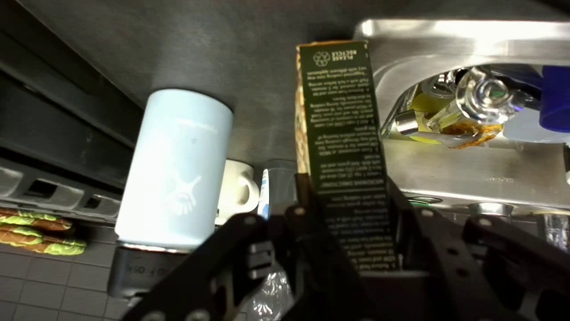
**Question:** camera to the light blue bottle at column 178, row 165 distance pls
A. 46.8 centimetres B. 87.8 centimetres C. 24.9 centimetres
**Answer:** C.

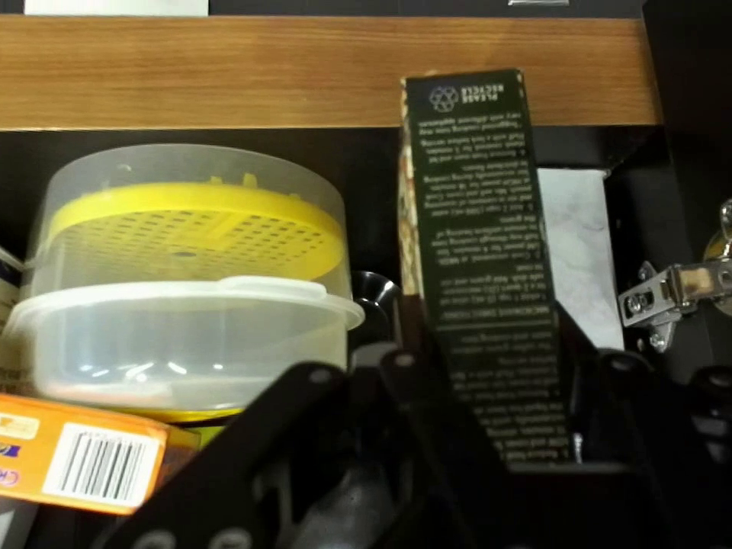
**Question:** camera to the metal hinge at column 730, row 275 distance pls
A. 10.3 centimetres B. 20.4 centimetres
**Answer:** B.

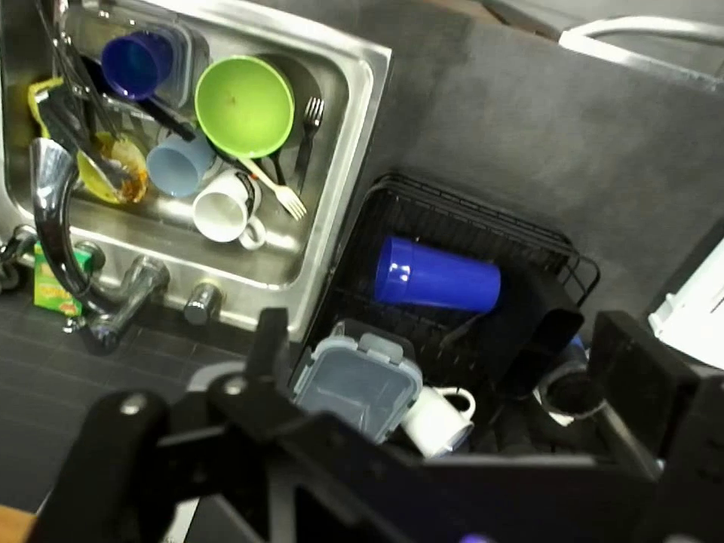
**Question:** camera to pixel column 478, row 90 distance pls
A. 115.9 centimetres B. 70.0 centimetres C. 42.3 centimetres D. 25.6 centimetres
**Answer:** B.

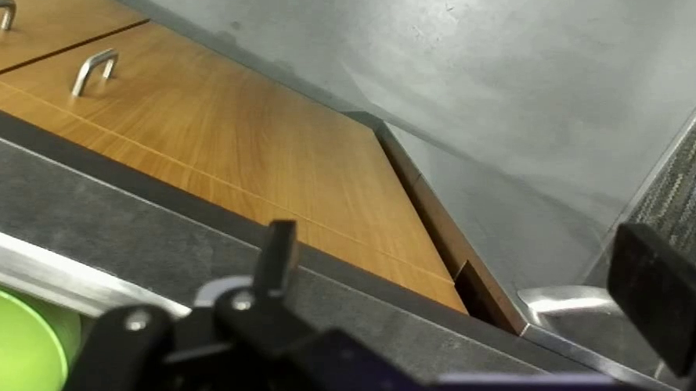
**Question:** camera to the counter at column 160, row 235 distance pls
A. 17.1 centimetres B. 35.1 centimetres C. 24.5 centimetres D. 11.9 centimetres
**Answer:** B.

